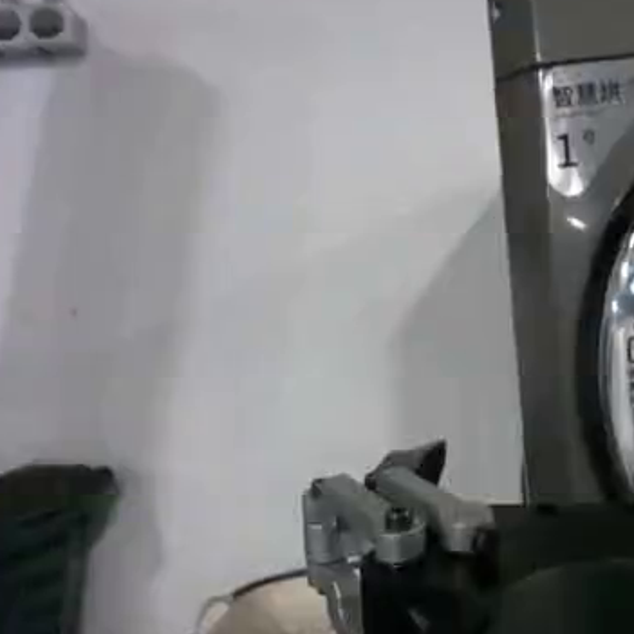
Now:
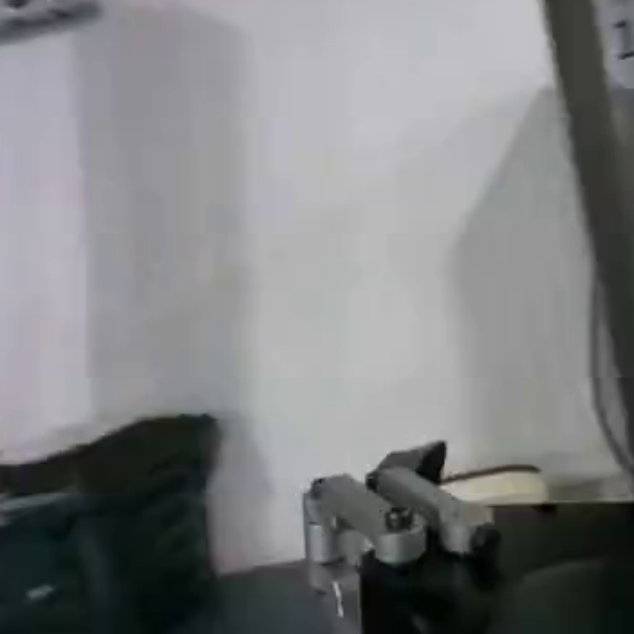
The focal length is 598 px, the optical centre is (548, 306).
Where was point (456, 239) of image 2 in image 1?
[402, 314]
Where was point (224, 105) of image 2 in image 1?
[192, 157]
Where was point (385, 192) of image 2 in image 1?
[339, 260]
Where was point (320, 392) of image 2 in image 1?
[237, 455]
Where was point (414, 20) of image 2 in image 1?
[392, 105]
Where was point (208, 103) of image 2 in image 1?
[176, 153]
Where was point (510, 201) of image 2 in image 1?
[460, 284]
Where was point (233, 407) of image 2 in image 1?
[138, 463]
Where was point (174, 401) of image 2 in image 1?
[74, 449]
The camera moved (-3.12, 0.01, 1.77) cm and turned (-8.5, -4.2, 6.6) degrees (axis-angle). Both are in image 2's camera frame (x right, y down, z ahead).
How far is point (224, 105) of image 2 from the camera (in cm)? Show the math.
Match in image 1: (192, 157)
Lens distortion: small
Corrected for the turn = (192, 157) rotated by (8.5, 4.2, -6.6) degrees = (216, 108)
Parallax in x = 216 - 224 = -8 px, too small to triangulate
Depth by eye ≈ 134.4 cm
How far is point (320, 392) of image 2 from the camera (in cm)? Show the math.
Match in image 1: (237, 455)
Lens distortion: small
Corrected for the turn = (237, 455) rotated by (8.5, 4.2, -6.6) degrees = (311, 390)
Parallax in x = 311 - 320 = -9 px, too small to triangulate
Depth by eye ≈ 141.5 cm
